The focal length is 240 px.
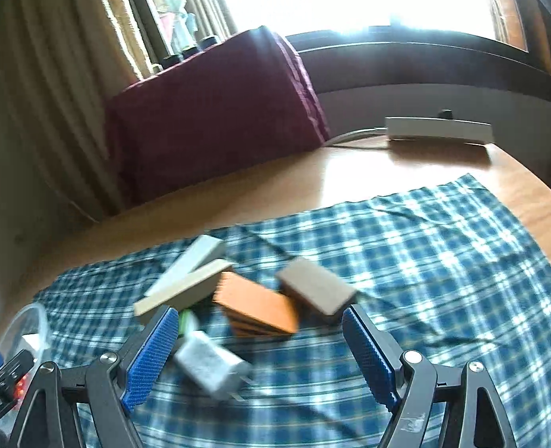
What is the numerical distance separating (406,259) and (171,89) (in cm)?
45.0

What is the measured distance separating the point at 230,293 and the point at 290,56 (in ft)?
1.259

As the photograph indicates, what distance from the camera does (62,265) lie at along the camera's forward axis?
34.8cm

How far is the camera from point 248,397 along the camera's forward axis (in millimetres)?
124

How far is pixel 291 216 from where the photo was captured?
0.260 metres

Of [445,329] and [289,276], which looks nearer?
[445,329]

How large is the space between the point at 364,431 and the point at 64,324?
355 millimetres

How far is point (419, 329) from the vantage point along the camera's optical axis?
0.420ft

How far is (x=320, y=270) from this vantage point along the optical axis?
0.176 meters

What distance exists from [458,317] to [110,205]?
0.815 meters

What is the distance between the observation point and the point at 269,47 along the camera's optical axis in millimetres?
316

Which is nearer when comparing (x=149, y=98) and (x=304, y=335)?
(x=304, y=335)

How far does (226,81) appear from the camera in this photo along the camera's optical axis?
0.352m

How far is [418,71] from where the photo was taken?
457 millimetres

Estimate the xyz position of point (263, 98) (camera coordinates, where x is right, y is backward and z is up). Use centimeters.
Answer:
(-1.7, -36.0, 20.5)

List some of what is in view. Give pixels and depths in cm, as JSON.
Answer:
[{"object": "tabletop", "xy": [340, 172], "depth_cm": 30.9}]

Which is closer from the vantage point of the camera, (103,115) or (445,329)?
(445,329)

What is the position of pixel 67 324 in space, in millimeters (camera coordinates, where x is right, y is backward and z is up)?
(-273, -214, -128)
